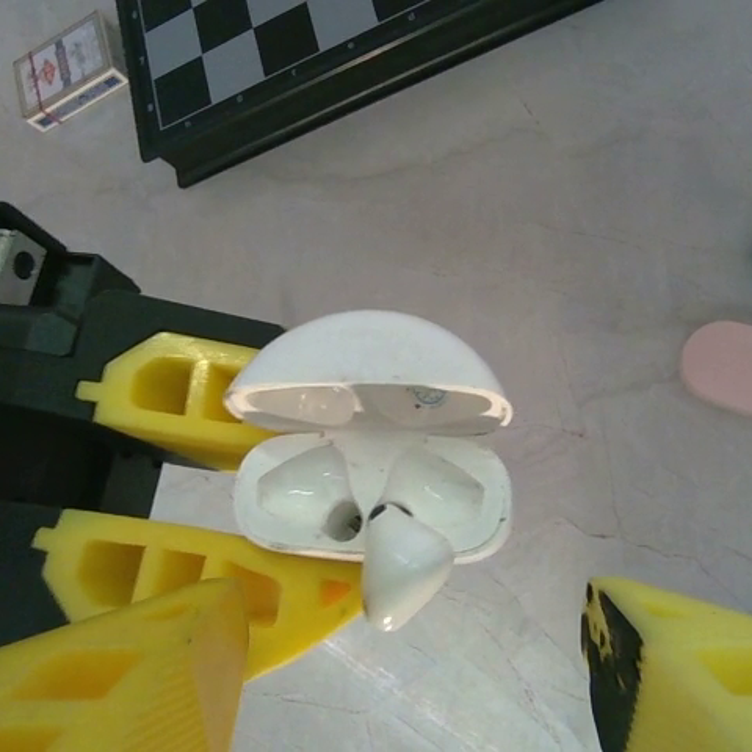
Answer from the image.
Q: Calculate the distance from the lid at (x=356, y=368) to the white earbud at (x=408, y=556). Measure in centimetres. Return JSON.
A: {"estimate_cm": 2.9}
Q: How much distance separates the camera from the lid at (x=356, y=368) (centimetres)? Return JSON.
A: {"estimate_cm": 9.5}
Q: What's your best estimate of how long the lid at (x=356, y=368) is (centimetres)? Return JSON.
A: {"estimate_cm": 3.9}
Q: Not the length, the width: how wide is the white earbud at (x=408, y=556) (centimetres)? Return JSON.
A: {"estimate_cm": 1.2}
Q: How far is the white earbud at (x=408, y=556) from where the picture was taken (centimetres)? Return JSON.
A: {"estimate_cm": 8.8}
